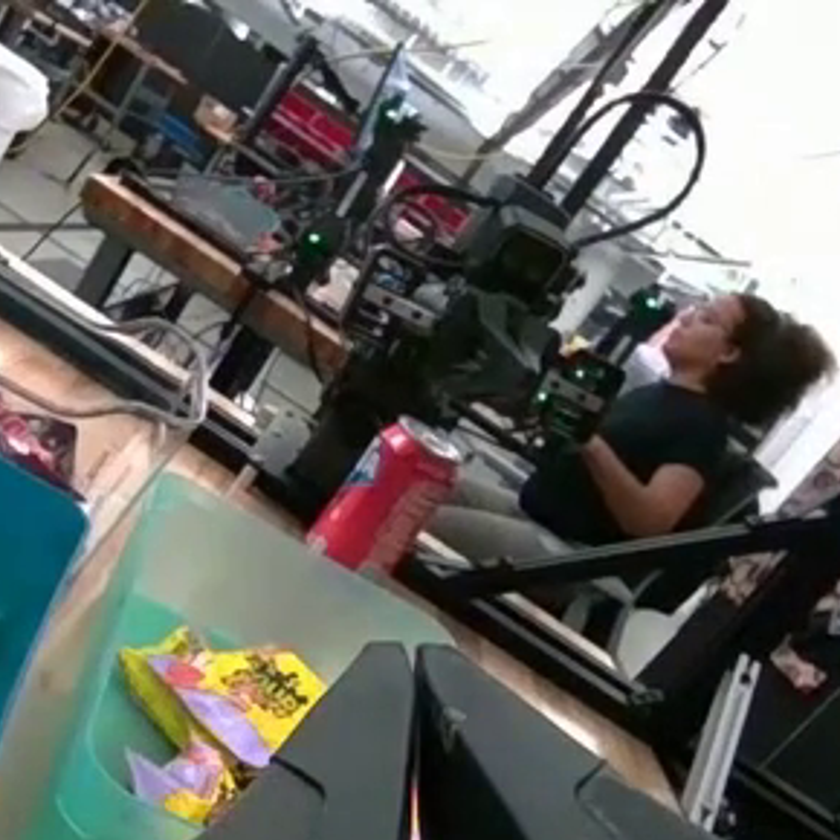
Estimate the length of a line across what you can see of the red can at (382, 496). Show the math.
Physical size ≈ 6.3 cm
Opposite edges: (351, 474), (424, 526)
Size in the image = √((424 - 351)² + (526 - 474)²) = 90 px
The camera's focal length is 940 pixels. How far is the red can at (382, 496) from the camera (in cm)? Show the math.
Depth = focal length · physical size / size in the image = 940 · 6.3 / 90 = 65.8 cm
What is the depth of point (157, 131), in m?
5.08
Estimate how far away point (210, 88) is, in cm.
492.1
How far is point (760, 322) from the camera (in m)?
2.05
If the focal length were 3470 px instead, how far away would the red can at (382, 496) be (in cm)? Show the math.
Depth = focal length · physical size / size in the image = 3470 · 6.3 / 90 = 242.9 cm
